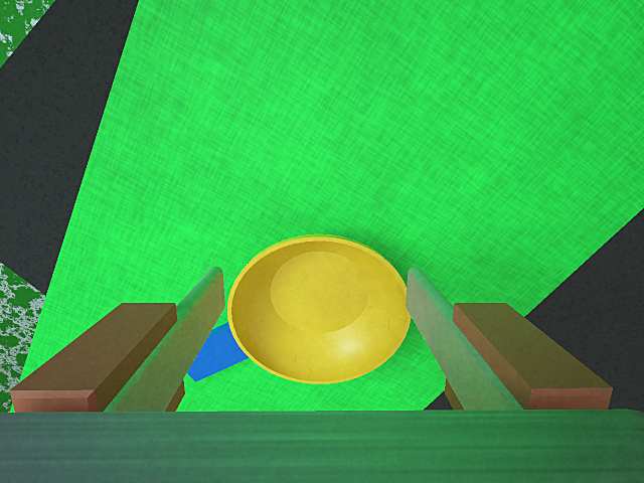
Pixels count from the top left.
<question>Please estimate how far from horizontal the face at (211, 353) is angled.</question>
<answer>Approximately 0°</answer>
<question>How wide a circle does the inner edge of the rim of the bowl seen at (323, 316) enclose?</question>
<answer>Approximately 5 inches</answer>
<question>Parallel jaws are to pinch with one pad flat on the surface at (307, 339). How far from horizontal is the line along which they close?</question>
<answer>Approximately 54°</answer>
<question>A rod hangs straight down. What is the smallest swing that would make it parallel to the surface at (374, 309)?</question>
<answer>Approximately 53°</answer>
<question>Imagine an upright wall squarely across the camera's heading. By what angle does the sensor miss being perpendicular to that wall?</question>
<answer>Approximately 27°</answer>
